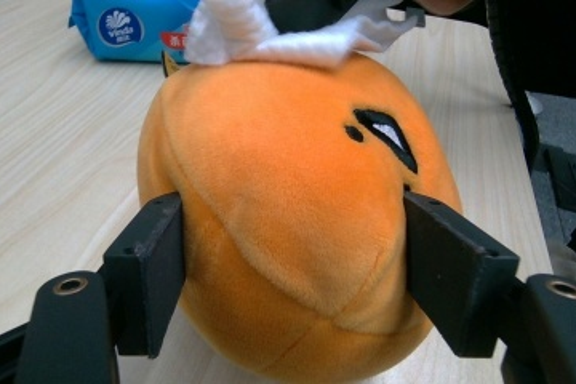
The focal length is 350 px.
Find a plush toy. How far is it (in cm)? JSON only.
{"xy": [290, 144], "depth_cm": 8.7}
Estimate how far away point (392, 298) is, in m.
0.08
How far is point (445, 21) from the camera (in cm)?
38.1
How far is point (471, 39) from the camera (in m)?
0.35
